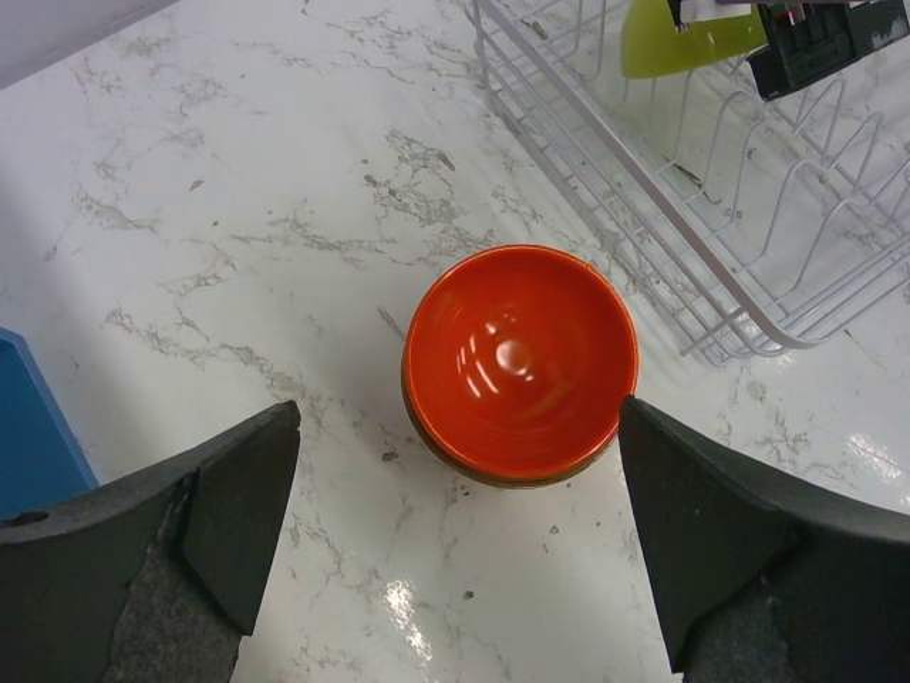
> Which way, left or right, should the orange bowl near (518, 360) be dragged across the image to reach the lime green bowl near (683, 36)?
Right
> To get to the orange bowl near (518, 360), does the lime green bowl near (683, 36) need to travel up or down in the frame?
Down
